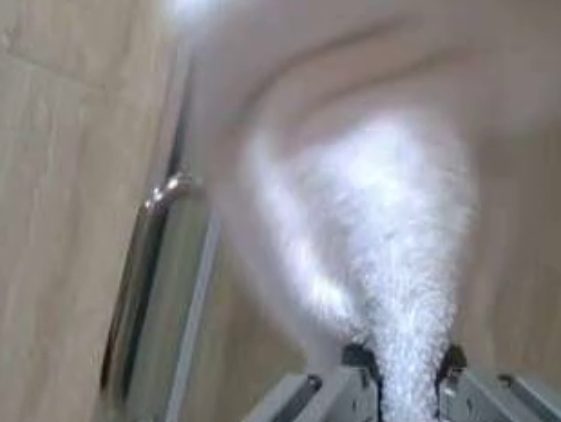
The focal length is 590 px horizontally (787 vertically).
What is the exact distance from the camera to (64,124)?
890 millimetres

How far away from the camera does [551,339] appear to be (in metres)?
1.048

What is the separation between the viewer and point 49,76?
88.2cm

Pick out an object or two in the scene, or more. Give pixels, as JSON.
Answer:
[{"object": "towel", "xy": [402, 33]}]

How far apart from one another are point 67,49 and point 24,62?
0.058 m

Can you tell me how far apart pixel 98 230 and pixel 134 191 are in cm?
6.6

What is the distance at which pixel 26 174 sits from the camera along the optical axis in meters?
0.888

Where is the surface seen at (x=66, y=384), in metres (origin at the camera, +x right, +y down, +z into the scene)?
(-0.305, 0.186, 0.919)

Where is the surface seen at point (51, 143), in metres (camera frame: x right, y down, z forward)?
(-0.319, -0.074, 0.889)

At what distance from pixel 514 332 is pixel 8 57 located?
875mm

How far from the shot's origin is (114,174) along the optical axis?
905 mm

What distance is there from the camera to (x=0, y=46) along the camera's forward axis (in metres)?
0.870

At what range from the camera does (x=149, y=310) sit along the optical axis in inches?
19.26

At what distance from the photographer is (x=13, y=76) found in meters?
0.876

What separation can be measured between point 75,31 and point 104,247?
0.773 feet
